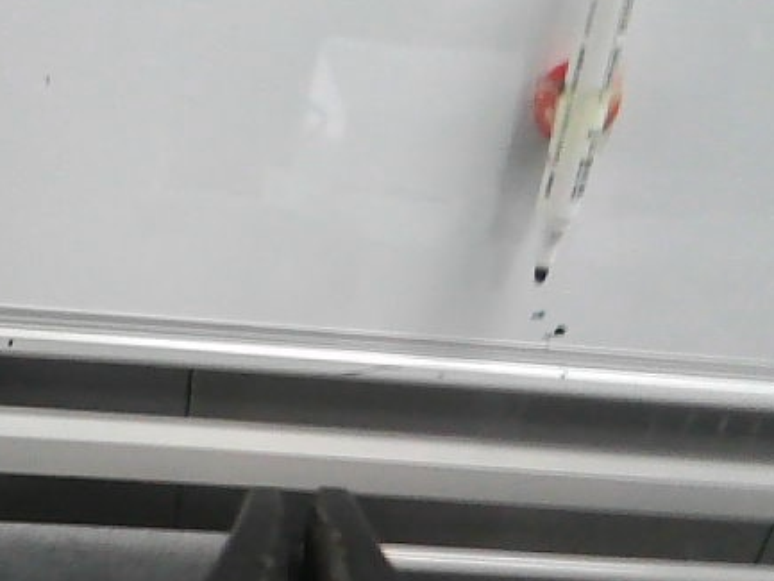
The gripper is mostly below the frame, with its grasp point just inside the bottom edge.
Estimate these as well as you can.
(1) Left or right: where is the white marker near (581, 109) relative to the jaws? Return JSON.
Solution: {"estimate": "right"}
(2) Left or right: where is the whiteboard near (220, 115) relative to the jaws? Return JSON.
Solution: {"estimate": "left"}
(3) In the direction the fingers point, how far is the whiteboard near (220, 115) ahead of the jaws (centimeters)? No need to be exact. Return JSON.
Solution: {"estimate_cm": 21}
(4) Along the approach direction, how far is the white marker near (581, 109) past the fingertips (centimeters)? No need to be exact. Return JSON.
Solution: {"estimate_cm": 19}
